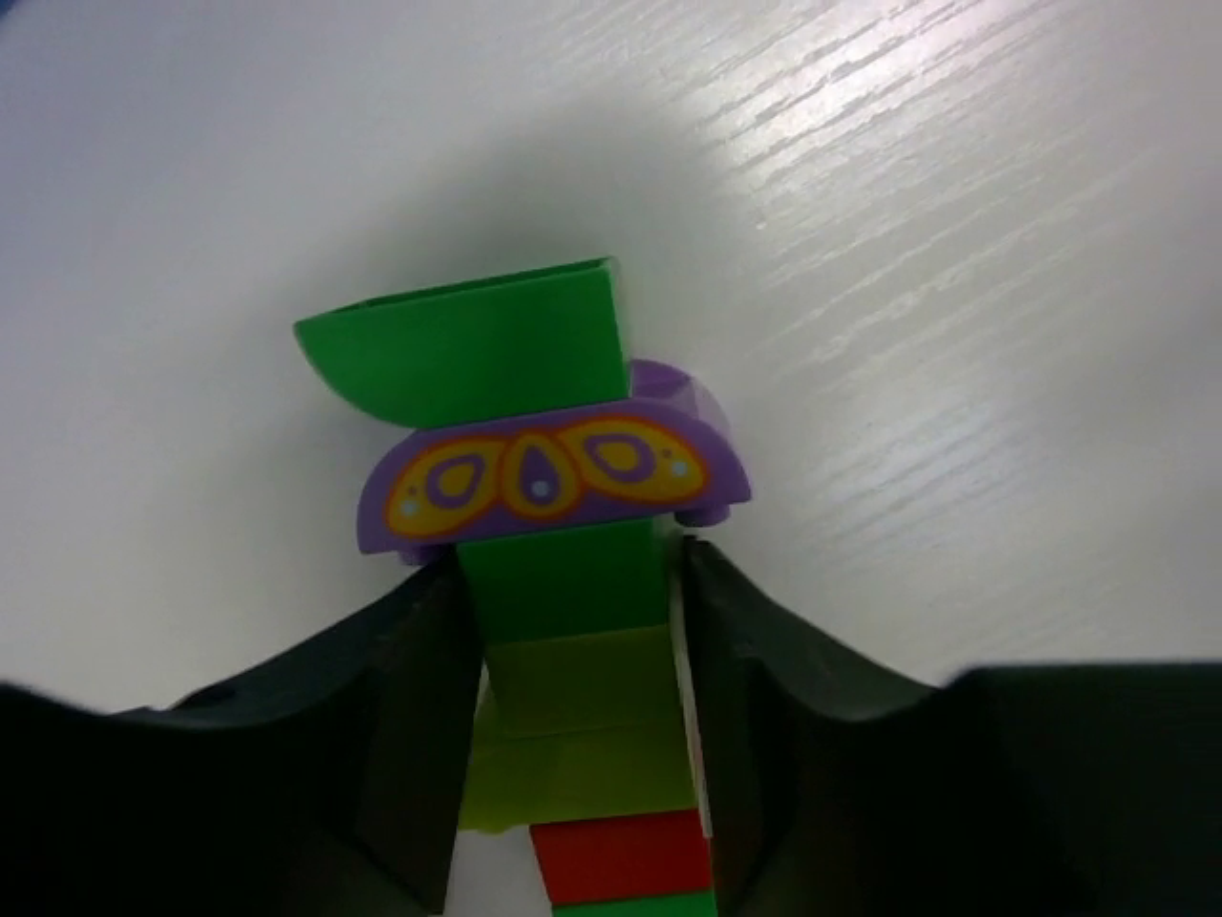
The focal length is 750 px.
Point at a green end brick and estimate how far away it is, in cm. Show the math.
Position in the image: (600, 679)
Edges: (492, 692), (674, 672)
Size in pixels = √((674 − 492)² + (692 − 672)²) = 183 px
Real size ≈ 3.1 cm
Distance from the camera = focal length × real size ÷ size in pixels = 750 × 3.1 ÷ 183 = 12.7 cm
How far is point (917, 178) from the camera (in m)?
0.128
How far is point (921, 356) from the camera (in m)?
0.137
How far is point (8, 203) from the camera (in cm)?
13.6
